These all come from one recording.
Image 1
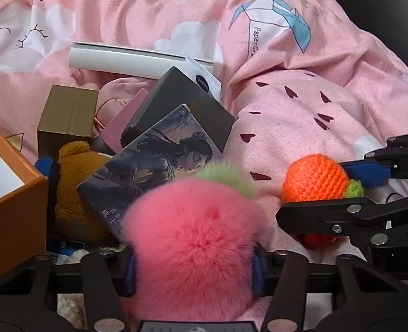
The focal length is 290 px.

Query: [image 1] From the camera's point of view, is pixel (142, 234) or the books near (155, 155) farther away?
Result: The books near (155, 155) are more distant.
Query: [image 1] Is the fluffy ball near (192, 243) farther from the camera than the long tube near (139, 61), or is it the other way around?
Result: The long tube, it's more distant.
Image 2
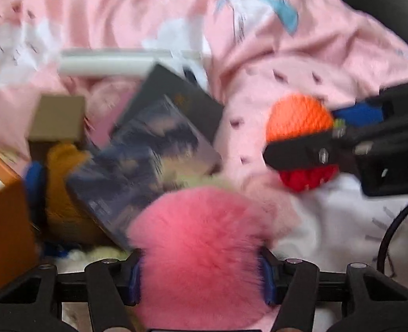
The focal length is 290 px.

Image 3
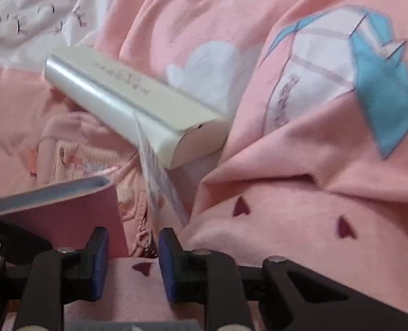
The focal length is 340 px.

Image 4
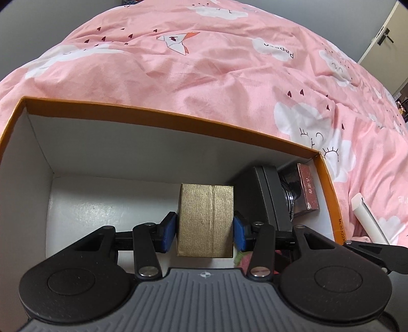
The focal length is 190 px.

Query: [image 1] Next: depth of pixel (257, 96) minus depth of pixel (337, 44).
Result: About -66 millimetres.
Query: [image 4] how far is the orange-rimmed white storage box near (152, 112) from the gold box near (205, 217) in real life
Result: I'd say 82 millimetres.
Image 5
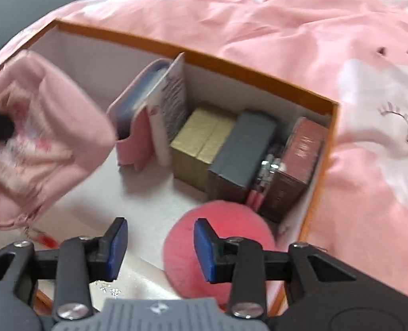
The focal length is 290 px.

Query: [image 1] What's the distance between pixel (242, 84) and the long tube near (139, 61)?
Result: 113 millimetres
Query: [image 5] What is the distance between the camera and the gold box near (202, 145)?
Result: 270 millimetres, roughly.
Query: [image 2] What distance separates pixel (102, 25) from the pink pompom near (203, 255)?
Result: I'd say 350 millimetres.
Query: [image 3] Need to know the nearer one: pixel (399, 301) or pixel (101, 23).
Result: Pixel (399, 301) is closer.
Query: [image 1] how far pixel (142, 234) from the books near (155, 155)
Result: My estimate is 74 millimetres.
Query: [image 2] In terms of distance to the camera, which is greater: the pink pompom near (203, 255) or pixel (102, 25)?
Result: The farther one is pixel (102, 25).
